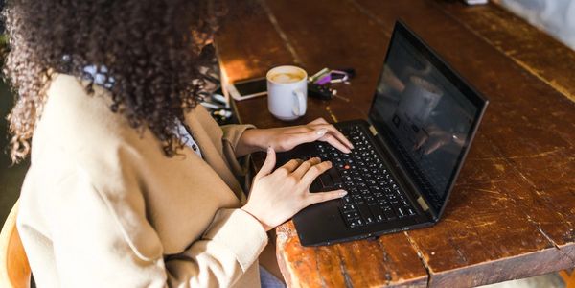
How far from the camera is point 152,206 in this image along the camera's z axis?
743 mm

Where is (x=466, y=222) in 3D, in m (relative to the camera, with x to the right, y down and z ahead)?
(0.31, 0.14, 0.82)

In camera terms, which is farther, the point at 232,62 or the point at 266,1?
the point at 266,1

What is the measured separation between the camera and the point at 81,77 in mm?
679

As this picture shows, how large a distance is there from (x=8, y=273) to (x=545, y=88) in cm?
124

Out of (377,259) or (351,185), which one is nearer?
(377,259)

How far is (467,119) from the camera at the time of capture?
76cm

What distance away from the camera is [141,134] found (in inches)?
27.3

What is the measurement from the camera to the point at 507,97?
1183 millimetres

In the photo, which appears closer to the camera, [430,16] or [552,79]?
[552,79]

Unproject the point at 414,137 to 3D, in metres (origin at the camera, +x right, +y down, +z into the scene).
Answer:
(0.25, -0.01, 0.92)

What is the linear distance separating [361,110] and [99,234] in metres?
0.71

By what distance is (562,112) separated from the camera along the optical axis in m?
1.11

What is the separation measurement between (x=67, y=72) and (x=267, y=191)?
38 cm

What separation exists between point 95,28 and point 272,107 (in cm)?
57

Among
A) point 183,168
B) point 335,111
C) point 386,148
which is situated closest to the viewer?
point 183,168

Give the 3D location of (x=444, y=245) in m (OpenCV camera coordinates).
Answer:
(0.26, 0.17, 0.78)

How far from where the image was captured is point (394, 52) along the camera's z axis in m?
1.02

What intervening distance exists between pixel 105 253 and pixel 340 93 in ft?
2.48

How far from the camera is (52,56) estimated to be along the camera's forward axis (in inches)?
26.6

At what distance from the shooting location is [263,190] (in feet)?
2.81

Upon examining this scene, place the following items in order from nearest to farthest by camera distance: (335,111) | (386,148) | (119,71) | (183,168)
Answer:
(119,71) → (183,168) → (386,148) → (335,111)

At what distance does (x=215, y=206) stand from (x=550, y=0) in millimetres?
1358
